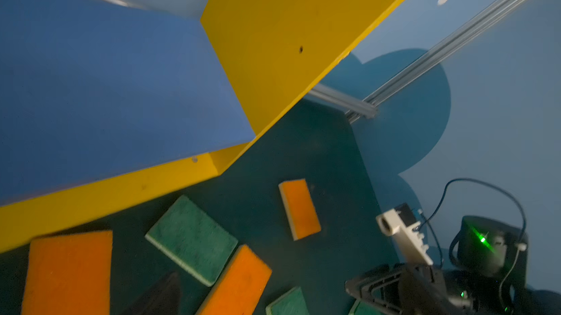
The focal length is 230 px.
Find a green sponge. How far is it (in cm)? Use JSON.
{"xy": [187, 235], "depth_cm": 33.3}
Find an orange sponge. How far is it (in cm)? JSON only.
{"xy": [65, 301], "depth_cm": 23.6}
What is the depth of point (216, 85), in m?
0.32
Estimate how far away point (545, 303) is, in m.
0.26
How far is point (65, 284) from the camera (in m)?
0.24
